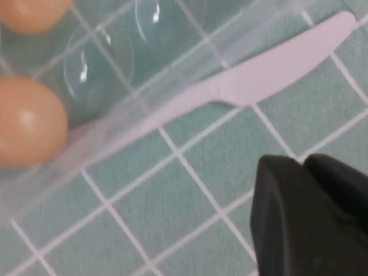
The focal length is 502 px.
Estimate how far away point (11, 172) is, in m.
0.292
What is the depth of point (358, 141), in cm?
27.7
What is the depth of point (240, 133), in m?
0.281
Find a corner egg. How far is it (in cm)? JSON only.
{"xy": [15, 121], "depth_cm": 23.9}
